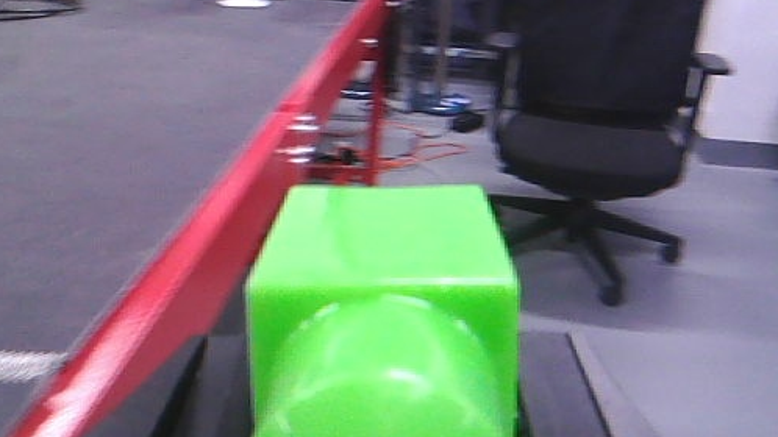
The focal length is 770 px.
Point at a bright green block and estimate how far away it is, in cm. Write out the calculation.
Location: (385, 289)
Edge pixels: (253, 379), (517, 381)
Size in the image = sqrt((517 - 253)**2 + (381 - 379)**2) = 264 px
Actual size ~ 3.2 cm
Distance from the camera = focal length * actual size / size in the image = 770 * 3.2 / 264 = 9.3 cm
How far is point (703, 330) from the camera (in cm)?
199.2
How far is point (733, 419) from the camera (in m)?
1.687
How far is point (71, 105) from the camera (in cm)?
108.7
